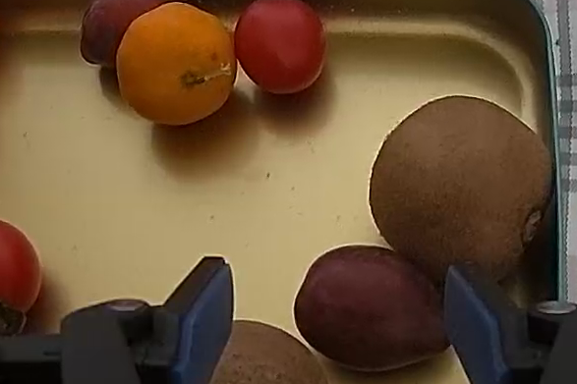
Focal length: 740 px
Q1. Would you need to add to the brown fuzzy kiwi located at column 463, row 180's x-coordinate to reach the centre's x?
1: no
2: yes
A1. 1: no

Q2. Pushing the brown fuzzy kiwi leftward: does that bring it nearer the image centre?
1: yes
2: no
A2. 1: yes

